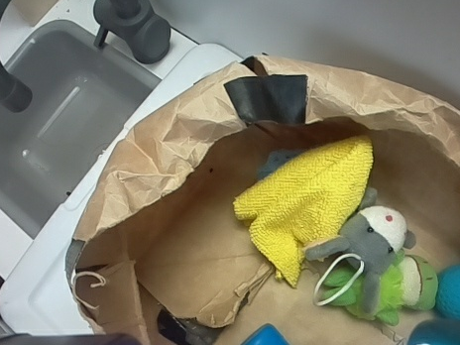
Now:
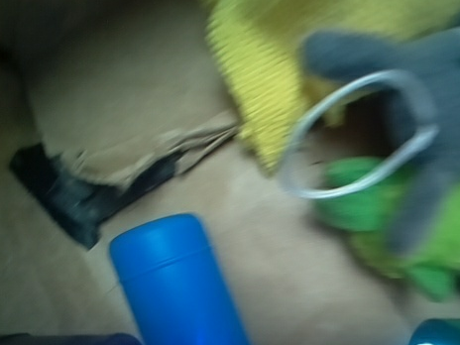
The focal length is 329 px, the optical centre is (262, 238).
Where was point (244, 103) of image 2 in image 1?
[275, 261]
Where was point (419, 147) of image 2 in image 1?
[362, 270]
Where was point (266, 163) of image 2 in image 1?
[291, 283]
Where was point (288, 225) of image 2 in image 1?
[312, 309]
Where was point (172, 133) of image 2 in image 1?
[242, 286]
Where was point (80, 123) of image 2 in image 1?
[184, 293]
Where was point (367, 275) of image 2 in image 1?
[360, 320]
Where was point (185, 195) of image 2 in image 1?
[254, 312]
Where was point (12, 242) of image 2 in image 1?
out of view
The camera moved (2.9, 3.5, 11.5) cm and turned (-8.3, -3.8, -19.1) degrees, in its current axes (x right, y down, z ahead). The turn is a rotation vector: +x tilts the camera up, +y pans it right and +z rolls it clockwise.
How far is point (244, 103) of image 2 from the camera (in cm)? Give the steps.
In image 1: (275, 261)
Lens distortion: small
With the camera's turn undone = (275, 261) rotated by (8.3, 3.8, 19.1) degrees = (296, 221)
Disparity in y = 221 - 103 = 118 px
Pixels from centre = 221 - 238 = -17 px
Depth = (focal length * move down - pixels from centre * move ahead) / disparity = (329 * 3.5 - (-17) * 11.5) / 118 = (1151.5 - (-195.5)) / 118 = 1347 / 118 = 11.4 cm
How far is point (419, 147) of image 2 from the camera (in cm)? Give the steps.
In image 1: (362, 270)
Lens distortion: small
With the camera's turn undone = (362, 270) rotated by (8.3, 3.8, 19.1) degrees = (376, 258)
Disparity in y = 258 - 147 = 111 px
Pixels from centre = 258 - 238 = 20 px
Depth = (focal length * move down - pixels from centre * move ahead) / disparity = (329 * 3.5 - 20 * 11.5) / 111 = (1151.5 - 230) / 111 = 921.5 / 111 = 8.3 cm
